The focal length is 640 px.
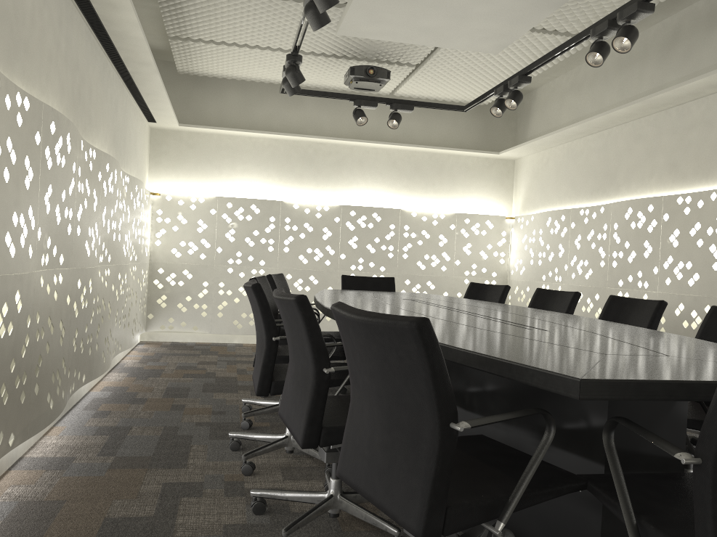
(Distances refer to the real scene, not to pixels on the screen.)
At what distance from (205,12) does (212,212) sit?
2.24 meters

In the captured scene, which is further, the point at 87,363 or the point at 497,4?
the point at 87,363

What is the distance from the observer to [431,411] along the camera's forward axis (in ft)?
4.24

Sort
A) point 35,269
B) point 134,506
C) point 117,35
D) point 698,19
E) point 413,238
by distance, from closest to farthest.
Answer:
point 134,506, point 35,269, point 117,35, point 698,19, point 413,238

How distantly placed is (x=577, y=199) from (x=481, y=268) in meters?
1.38

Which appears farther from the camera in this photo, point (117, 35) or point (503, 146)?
point (503, 146)

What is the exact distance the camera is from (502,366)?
145 cm

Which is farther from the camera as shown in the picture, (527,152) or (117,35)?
(527,152)

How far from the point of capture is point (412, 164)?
661 centimetres

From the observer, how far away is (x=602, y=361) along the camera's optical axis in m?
1.49

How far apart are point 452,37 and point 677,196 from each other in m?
1.86

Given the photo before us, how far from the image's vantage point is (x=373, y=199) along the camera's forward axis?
653 cm

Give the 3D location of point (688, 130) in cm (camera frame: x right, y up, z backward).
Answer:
(217, 90, -424)

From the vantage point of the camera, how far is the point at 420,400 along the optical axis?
4.32ft

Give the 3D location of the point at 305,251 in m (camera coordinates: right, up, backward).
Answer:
(-0.52, 0.17, -6.26)

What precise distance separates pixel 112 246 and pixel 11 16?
2.05 meters

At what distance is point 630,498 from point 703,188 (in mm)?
3370

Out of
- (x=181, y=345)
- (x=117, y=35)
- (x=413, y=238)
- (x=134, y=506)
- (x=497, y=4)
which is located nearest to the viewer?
(x=134, y=506)

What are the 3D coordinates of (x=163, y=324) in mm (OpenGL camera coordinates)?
(-1824, -528, -6032)

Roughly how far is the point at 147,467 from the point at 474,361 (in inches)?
63.0

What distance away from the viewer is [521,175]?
6663mm

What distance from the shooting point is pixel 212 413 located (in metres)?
3.47

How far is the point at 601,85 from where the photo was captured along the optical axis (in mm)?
5273
